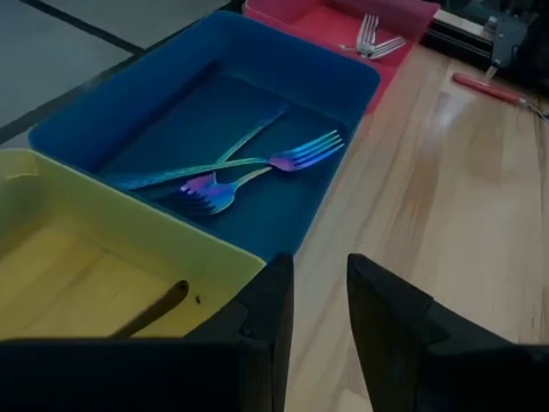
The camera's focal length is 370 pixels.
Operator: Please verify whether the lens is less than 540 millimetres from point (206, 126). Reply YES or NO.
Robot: YES
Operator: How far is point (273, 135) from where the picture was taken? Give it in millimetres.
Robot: Looks like 373 millimetres.
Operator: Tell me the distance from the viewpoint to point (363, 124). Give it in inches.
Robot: Around 16.4 inches.
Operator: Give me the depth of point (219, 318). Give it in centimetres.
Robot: Point (219, 318) sits about 6.7 centimetres away.
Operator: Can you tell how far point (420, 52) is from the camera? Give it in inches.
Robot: The camera is 21.8 inches from point (420, 52).
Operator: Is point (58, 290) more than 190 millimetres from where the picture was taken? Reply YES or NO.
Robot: YES
